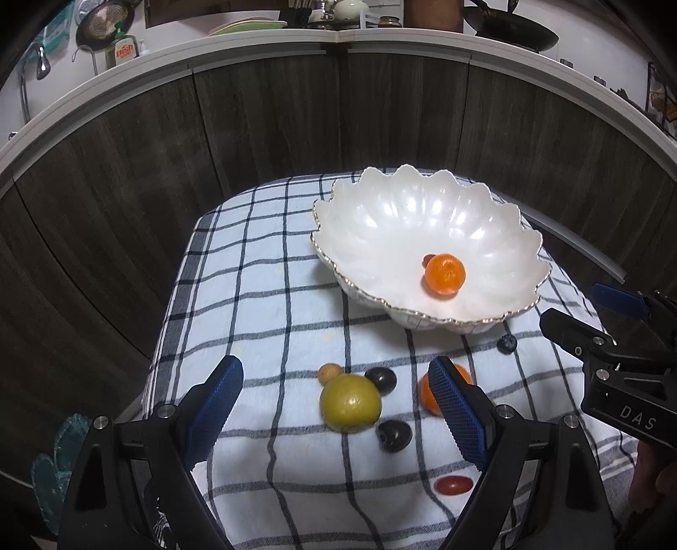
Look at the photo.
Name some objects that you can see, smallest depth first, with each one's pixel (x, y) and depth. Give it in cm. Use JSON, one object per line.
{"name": "blueberry", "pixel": [394, 435], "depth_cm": 16.9}
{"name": "orange citrus fruit", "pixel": [427, 400], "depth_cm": 18.7}
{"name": "blueberry", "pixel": [384, 379], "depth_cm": 20.3}
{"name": "small brown round fruit", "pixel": [328, 371], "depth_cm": 21.1}
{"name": "blueberry", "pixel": [507, 344], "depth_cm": 22.1}
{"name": "orange citrus fruit", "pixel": [444, 274], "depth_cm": 25.1}
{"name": "checkered tablecloth", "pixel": [251, 285], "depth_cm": 29.8}
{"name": "white scalloped bowl", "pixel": [375, 232], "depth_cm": 35.0}

